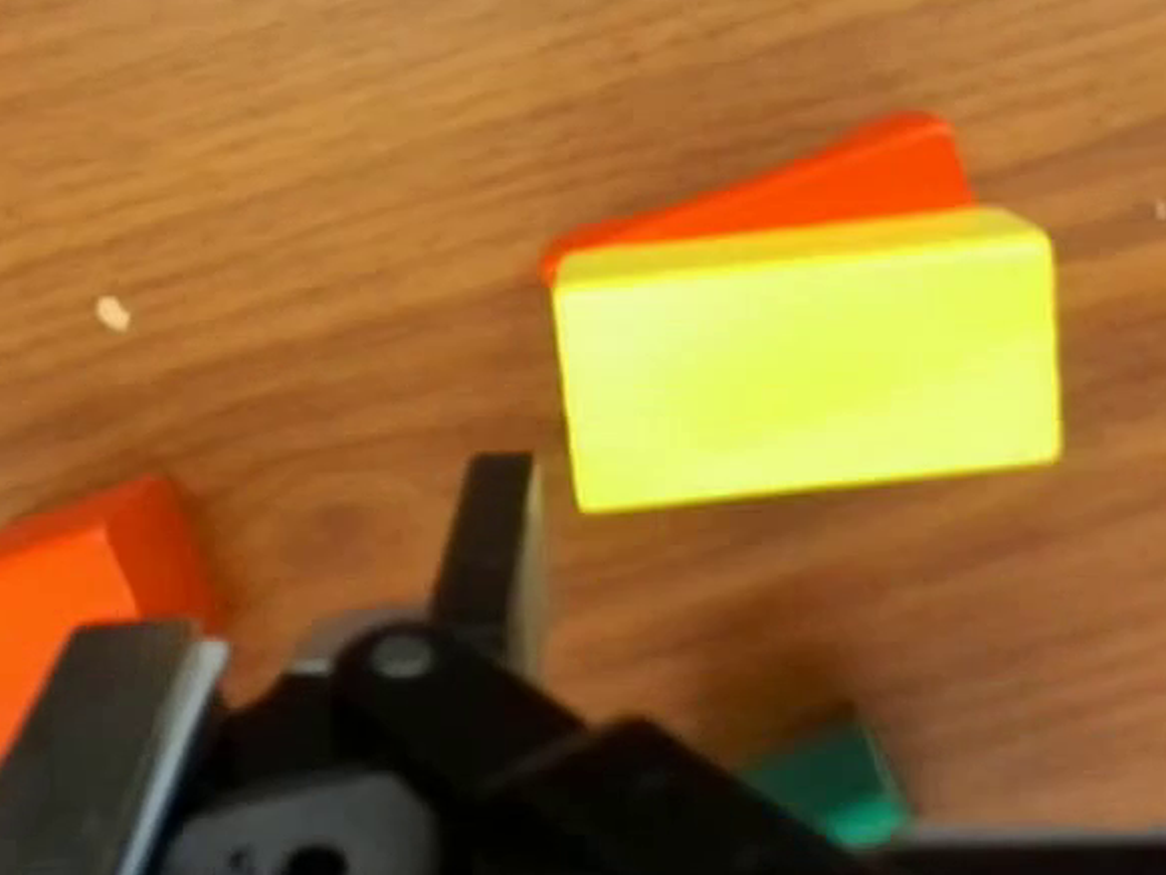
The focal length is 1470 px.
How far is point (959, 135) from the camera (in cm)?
22.7
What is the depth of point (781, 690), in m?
0.25
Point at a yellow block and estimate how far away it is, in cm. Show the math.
Position in the image: (809, 359)
Opposite edges: (564, 383), (1054, 332)
Span in pixels = sqrt((1054 - 564)**2 + (383 - 332)**2) = 493 px
Physical span ~ 6.0 cm
Distance = focal length * physical span / span in pixels = 1470 * 6.0 / 493 = 17.9 cm
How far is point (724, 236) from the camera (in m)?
0.20
